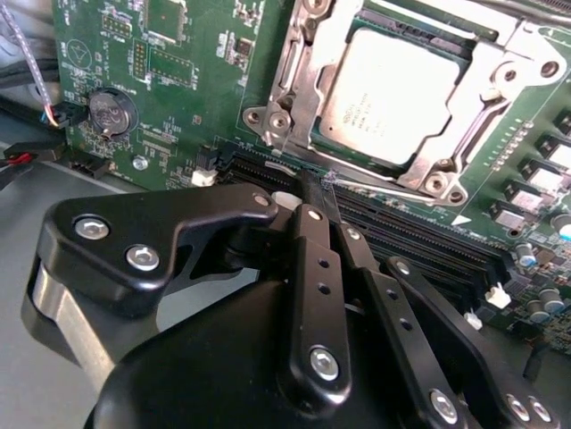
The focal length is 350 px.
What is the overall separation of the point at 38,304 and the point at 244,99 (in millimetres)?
108

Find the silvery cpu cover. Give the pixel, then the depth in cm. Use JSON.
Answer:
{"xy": [305, 79], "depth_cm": 13.2}

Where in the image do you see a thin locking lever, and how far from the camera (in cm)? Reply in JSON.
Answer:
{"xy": [393, 190], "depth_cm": 15.5}

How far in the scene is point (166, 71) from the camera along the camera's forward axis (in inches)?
6.01

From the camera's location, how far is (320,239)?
10.8cm

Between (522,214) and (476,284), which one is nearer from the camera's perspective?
(522,214)

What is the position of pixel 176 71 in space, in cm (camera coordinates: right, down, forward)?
(-4.7, -6.1, 15.2)

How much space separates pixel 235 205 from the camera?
0.343 feet

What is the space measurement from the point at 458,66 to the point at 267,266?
0.09 m

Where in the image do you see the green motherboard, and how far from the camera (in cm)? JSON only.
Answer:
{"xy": [179, 53], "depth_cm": 14.7}

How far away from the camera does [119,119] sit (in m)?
0.17

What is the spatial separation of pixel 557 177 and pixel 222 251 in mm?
126

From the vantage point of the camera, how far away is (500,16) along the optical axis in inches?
4.44

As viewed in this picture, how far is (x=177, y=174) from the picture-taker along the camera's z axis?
0.602ft

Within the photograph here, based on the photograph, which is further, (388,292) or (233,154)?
(233,154)

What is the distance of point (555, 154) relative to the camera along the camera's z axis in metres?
0.13

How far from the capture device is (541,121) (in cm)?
12.8

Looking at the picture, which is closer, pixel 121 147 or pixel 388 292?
pixel 388 292

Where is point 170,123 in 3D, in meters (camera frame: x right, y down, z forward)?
(-0.054, -0.042, 0.167)

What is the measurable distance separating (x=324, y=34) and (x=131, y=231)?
9.3cm
